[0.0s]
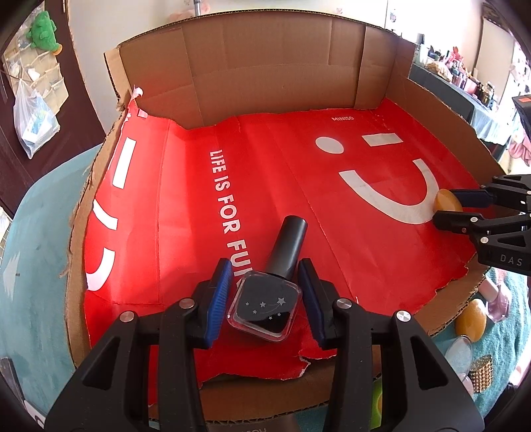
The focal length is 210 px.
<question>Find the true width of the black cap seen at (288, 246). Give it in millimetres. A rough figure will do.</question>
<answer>16</answer>
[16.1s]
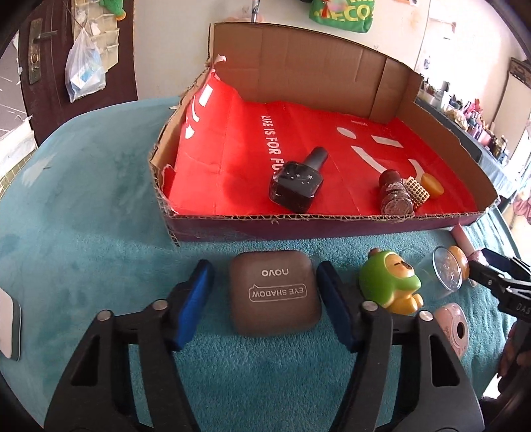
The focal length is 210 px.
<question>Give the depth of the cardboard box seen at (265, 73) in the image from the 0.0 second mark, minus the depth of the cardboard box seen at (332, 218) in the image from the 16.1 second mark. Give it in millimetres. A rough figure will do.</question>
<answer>90</answer>
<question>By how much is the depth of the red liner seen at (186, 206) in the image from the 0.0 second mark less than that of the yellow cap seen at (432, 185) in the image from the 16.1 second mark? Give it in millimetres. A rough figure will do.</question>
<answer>31</answer>
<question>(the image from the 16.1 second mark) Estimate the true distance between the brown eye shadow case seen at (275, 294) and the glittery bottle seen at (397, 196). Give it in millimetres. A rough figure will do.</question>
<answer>129</answer>
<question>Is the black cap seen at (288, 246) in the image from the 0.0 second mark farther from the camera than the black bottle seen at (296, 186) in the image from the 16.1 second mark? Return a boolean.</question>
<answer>False</answer>
